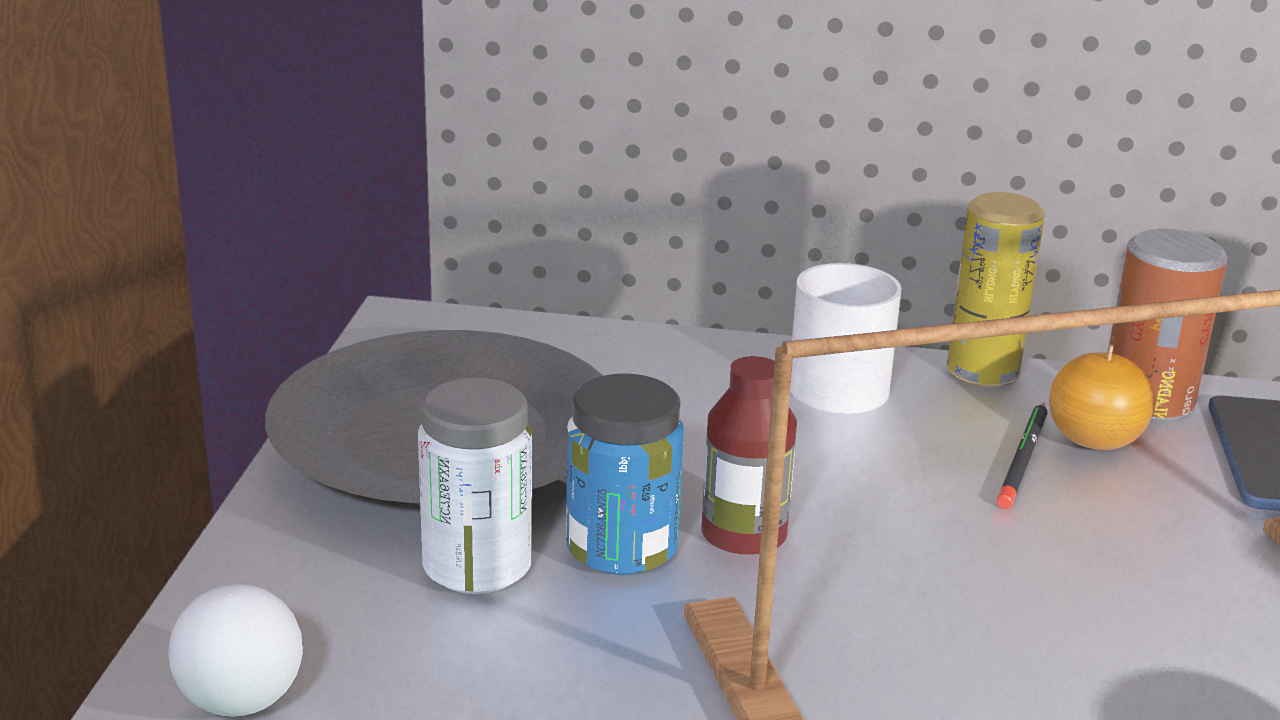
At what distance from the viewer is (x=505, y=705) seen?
33.78 inches

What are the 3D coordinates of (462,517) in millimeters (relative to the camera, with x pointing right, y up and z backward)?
(-99, -88, -914)

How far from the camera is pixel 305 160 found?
12.503 ft

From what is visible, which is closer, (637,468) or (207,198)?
(637,468)

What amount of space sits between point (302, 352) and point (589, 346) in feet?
5.99

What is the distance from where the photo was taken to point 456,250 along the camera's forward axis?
4.963ft

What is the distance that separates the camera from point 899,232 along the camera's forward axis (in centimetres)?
144.0

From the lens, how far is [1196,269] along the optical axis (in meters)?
1.09

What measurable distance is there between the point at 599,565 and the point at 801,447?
20.6 centimetres

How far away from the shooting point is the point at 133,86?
118.9 centimetres

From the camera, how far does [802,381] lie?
3.780 feet

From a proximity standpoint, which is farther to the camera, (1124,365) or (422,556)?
(1124,365)

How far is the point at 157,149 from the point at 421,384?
288mm

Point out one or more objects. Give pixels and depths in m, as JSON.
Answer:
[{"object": "can", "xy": [1174, 339], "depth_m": 1.117}]

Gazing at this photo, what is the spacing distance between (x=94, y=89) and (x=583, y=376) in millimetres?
391

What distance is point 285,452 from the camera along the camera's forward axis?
1036 mm

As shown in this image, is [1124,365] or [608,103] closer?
[1124,365]

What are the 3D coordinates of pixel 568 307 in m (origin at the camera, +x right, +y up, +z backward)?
(-0.066, 0.049, -1.523)
